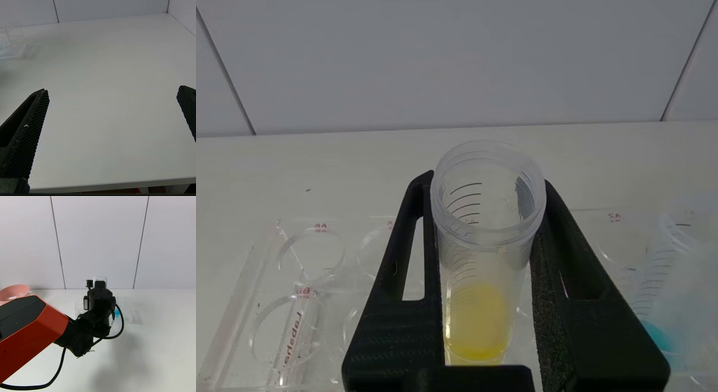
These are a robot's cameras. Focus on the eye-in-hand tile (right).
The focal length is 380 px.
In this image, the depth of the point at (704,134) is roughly 36.3 centimetres.
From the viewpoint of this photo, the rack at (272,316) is 23.1 centimetres away.
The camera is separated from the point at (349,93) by 34.1 centimetres.
